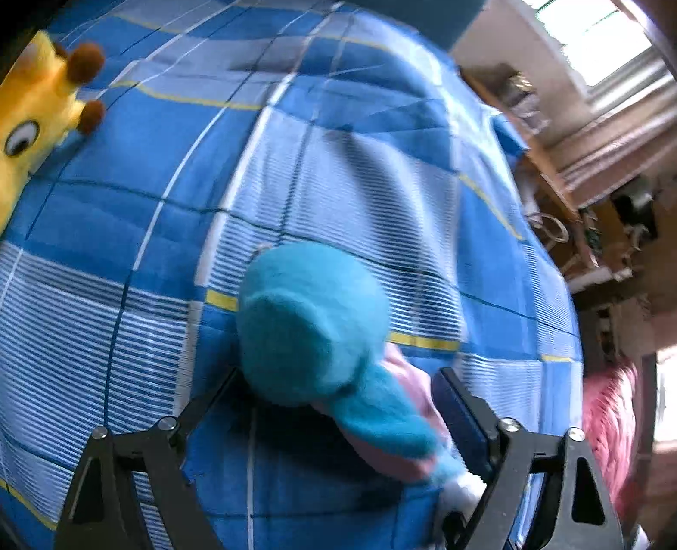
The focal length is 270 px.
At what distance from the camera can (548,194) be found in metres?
0.57

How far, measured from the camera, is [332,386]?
0.08m

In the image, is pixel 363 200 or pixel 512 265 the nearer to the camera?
pixel 363 200

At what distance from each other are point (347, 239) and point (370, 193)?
0.148 ft

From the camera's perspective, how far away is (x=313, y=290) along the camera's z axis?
2.90 inches

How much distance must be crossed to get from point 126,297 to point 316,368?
0.342 ft

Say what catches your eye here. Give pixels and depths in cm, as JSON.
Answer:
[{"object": "blue checked bedspread", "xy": [125, 235], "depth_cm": 10.8}]

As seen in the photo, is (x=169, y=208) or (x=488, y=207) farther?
(x=488, y=207)

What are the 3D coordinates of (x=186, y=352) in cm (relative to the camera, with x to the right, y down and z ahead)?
(-7.2, 3.6, 10.6)

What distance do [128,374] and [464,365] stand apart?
8.36 inches

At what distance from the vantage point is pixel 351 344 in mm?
76

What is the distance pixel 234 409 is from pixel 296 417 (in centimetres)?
3.9

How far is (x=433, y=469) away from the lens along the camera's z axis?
8.6cm

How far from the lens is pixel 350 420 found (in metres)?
0.08

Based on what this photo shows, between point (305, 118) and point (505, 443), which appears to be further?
point (305, 118)

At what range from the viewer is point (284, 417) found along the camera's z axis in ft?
0.38

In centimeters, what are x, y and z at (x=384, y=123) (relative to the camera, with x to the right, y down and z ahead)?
(4.1, -13.8, 21.0)

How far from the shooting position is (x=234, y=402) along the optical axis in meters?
0.09
